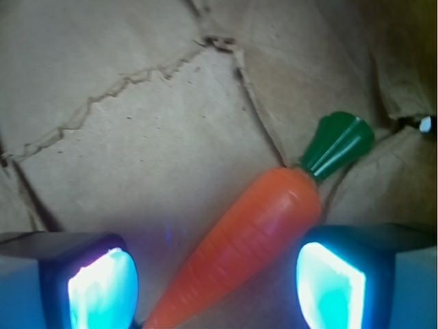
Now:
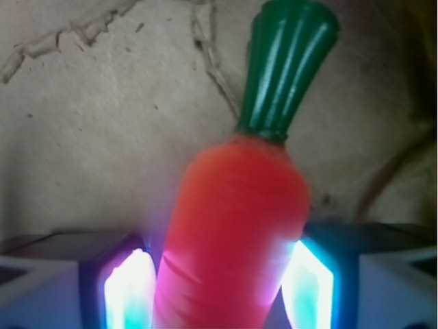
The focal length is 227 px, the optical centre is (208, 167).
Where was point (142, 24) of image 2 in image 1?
[199, 67]
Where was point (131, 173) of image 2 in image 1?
[186, 156]
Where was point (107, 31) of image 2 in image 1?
[178, 71]
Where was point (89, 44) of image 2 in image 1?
[167, 78]
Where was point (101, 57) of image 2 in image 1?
[173, 86]
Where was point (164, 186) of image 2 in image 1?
[205, 165]
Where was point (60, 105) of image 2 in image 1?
[148, 112]
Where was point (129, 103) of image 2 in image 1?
[188, 114]
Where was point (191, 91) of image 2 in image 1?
[225, 108]
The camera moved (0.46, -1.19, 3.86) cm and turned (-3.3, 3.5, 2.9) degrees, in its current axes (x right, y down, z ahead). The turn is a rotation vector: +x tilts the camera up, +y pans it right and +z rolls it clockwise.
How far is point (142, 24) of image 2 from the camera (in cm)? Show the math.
In image 1: (199, 67)
Lens distortion: too large to triangulate
Depth: about 5.7 cm
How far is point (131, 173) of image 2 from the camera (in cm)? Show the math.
In image 1: (186, 156)
Lens distortion: small
Corrected for the turn = (186, 156) rotated by (3.3, -3.5, -2.9) degrees = (171, 144)
Disparity in x = 171 - 131 = 40 px
Pixels from centre = 171 - 208 = -37 px
Depth = (focal length * move right - pixels from centre * move ahead) / disparity = (227 * 0.46 - (-37) * 3.86) / 40 = (104.42 - (-142.82)) / 40 = 247.24 / 40 = 6.2 cm
